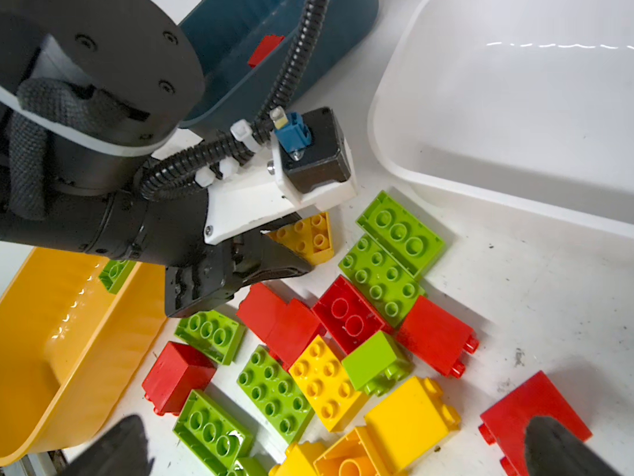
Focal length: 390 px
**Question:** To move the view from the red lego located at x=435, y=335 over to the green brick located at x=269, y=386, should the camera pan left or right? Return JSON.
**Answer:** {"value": "left"}

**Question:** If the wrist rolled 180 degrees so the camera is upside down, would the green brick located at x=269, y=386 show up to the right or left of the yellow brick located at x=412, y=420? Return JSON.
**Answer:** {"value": "right"}

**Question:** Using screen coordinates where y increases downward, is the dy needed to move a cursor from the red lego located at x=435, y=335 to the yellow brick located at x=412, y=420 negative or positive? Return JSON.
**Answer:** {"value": "positive"}

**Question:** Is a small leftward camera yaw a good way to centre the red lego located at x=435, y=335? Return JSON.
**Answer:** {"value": "no"}

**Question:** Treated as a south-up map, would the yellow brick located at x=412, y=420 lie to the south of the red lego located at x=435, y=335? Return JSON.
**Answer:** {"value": "no"}

